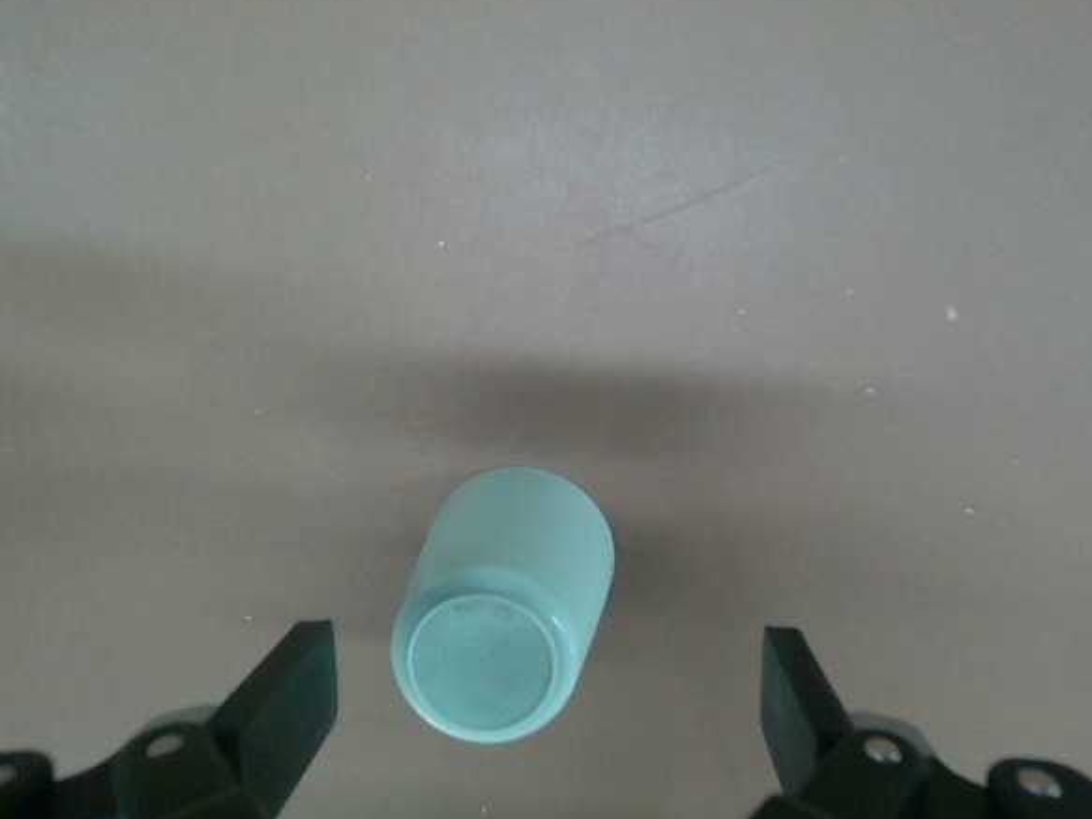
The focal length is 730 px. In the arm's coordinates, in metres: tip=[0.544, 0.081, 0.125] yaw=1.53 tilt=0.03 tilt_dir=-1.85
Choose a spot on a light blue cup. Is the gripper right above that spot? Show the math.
Light blue cup: pixel (501, 610)
Spot straight below the gripper: (578, 513)
Gap right in the image ~ -0.020 m
Gap up in the image ~ -0.012 m
Image right, in the arm's axes = (cos(yaw), sin(yaw)) = (cos(1.53), sin(1.53)) = (0.041, 0.999)
Image up, in the arm's axes = (-sin(yaw), cos(yaw)) = (-0.999, 0.041)
Move = gap right * image right + gap up * image up = -0.020 * (0.041, 0.999) + (-0.012) * (-0.999, 0.041) = (0.011, -0.020) m
Target = tip + move = (0.544, 0.081) + (0.011, -0.020) = (0.555, 0.061) m
Distance to move = sqrt(0.011**2 + (-0.020)**2) = 0.023 m
Lined up (within 0.02 m)? 0.023 >= 0.02, so no
